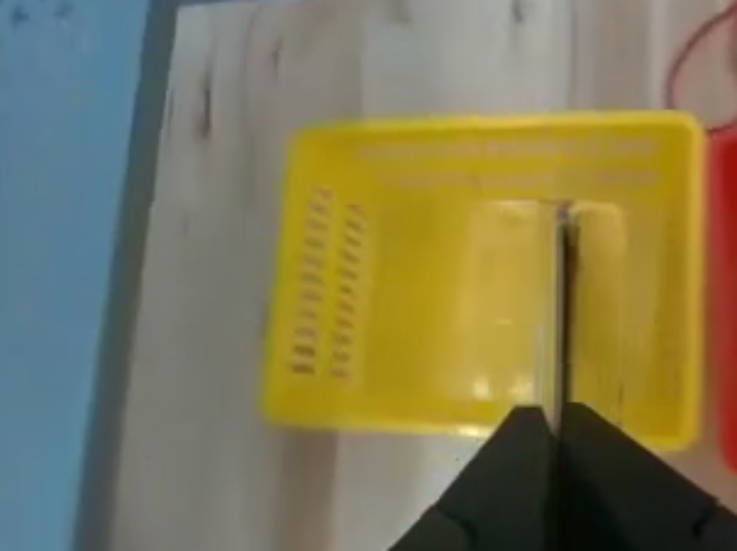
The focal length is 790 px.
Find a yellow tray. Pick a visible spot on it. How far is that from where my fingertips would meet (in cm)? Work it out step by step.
Where the fingertips would meet: at (556, 440), depth: about 11.0 cm
Yellow tray: at (411, 330), depth: about 33.4 cm
Ahead = object depth - fingertip depth = 33.4 - 11.0 = 22.4 cm
Right of the fingertips: about -4.0 cm
Down from the fingertips: about -0.7 cm
Total distance = sqrt(ahead^2 + right^2 + down^2) = sqrt(22.4^2 + (-4.0)^2 + (-0.7)^2) = 22.8 cm
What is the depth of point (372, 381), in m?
0.331
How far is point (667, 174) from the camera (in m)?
0.290
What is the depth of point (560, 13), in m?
0.346
